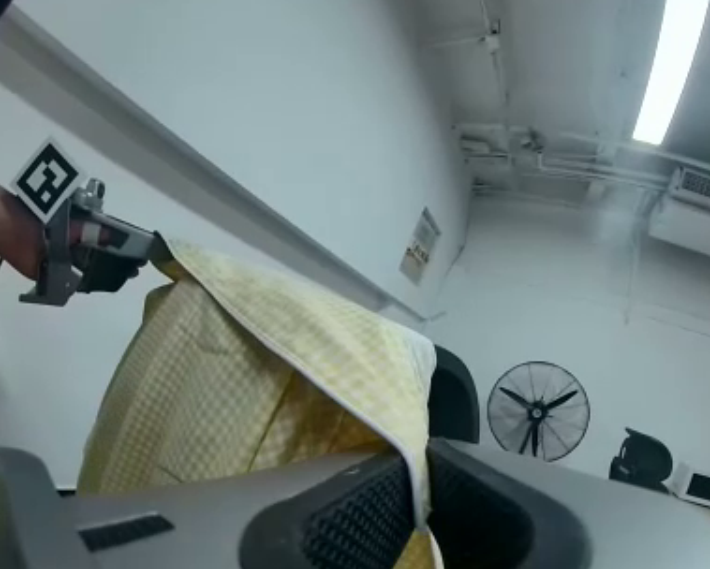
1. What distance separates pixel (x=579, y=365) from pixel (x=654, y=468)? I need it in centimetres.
158.4 centimetres.
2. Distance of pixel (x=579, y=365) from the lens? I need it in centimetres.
186.5 centimetres.
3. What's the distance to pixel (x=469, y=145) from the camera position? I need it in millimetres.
2354 millimetres.
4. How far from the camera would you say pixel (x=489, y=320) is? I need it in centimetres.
244.1 centimetres.
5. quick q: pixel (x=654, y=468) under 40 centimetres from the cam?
Nope.
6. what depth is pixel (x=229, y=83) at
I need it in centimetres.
95.5 centimetres.
